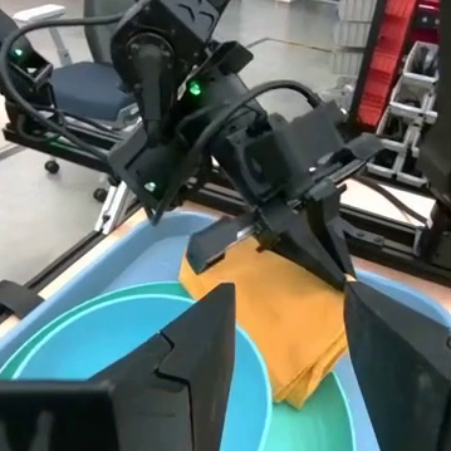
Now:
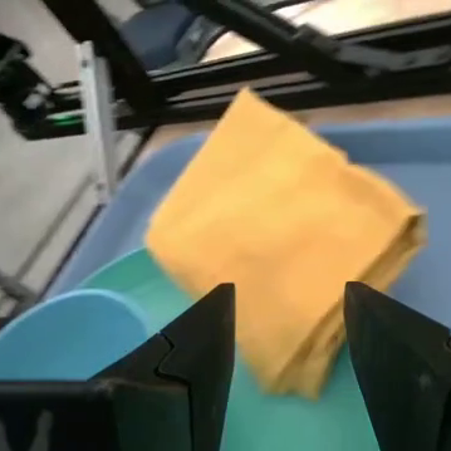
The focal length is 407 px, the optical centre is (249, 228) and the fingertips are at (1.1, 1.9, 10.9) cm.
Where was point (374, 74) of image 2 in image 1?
[339, 232]
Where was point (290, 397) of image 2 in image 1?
[283, 405]
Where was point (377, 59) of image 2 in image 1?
[343, 224]
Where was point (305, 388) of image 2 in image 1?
[298, 400]
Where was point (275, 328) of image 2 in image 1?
[285, 350]
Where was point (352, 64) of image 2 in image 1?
[328, 220]
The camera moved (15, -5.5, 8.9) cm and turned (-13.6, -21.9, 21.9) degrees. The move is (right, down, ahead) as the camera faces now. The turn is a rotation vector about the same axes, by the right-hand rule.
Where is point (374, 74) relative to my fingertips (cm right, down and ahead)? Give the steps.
Match in image 1: (339, 232)
Lens distortion: small
Corrected for the turn = (339, 232) rotated by (13.6, 21.9, -21.9) degrees = (504, 50)
Disparity in x = 504 - 374 = 130 px
Pixels from centre = 504 - 249 = 255 px
Depth = (focal length × move right - pixels from centre × move ahead) / disparity = (407 × 15 - 255 × 8.9) / 130 = (6105 - 2269.5) / 130 = 3835.5 / 130 = 29.5 cm
Right of the camera = (x - centre x) × depth / focal length = (374 - 249) × 29.5 / 407 = 9.1 cm
Down from the camera = (y - centre y) × depth / focal length = (74 - 228) × 29.5 / 407 = -11.2 cm
From the fingertips = (right, down, depth) - fingertips = (9.1, -11.2, 29.5) - (1.1, 1.9, 10.9) = (8.0, -13.1, 18.6) cm
Is that point where the fingertips would close? no
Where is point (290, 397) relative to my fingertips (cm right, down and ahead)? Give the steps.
Match in image 1: (283, 405)
Lens distortion: small
Corrected for the turn = (283, 405) rotated by (13.6, 21.9, -21.9) degrees = (495, 259)
Disparity in x = 495 - 290 = 205 px
Pixels from centre = 495 - 249 = 246 px
Depth = (focal length × move right - pixels from centre × move ahead) / disparity = (407 × 15 - 246 × 8.9) / 205 = (6105 - 2189.4) / 205 = 3915.6 / 205 = 19.1 cm
Right of the camera = (x - centre x) × depth / focal length = (290 - 249) × 19.1 / 407 = 1.9 cm
Down from the camera = (y - centre y) × depth / focal length = (397 - 228) × 19.1 / 407 = 7.9 cm
From the fingertips = (right, down, depth) - fingertips = (1.9, 7.9, 19.1) - (1.1, 1.9, 10.9) = (0.8, 6.0, 8.2) cm
Is that point where the fingertips would close? no
